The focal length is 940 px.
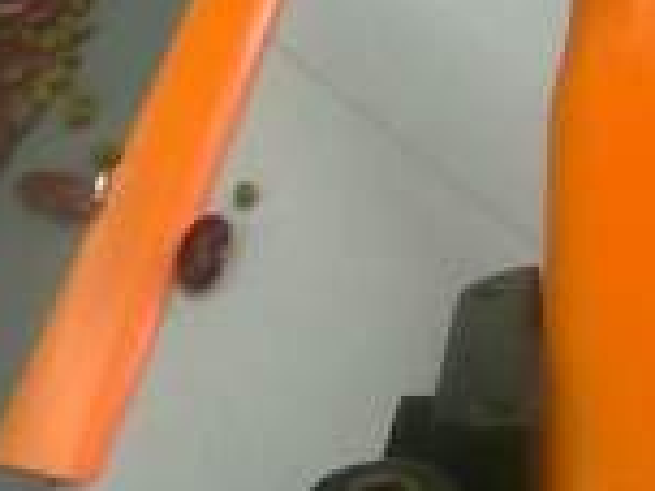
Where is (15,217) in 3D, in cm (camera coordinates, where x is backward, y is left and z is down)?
(-20.7, 6.0, -0.5)

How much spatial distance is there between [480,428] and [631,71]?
67 millimetres

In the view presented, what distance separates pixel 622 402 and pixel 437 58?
14.1 cm

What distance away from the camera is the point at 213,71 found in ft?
0.705

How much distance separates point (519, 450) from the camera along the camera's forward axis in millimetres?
75

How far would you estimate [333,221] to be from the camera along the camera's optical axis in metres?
0.191

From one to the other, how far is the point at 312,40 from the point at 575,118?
11.2cm

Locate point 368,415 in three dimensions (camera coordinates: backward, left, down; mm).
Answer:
(-166, -8, 30)

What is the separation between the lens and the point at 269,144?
0.206 metres

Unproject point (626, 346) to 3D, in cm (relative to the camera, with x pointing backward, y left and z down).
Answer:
(-8.6, -2.8, 1.0)

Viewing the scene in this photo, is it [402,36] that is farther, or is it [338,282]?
[402,36]

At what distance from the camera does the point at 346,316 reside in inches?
7.02

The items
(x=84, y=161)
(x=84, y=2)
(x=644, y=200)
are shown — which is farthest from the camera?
(x=84, y=2)

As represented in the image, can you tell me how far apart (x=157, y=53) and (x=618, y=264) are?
15.7 cm

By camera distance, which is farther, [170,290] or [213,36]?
[213,36]

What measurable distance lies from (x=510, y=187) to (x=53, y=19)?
0.388ft

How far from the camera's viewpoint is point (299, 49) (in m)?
0.220

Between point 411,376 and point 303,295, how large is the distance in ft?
0.091

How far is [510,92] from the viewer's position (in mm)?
201

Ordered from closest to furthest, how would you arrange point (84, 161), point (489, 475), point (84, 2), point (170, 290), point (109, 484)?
point (489, 475), point (109, 484), point (170, 290), point (84, 161), point (84, 2)

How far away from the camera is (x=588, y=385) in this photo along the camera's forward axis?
0.084 meters

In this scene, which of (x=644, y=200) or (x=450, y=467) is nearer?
(x=450, y=467)

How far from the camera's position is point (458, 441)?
0.076m
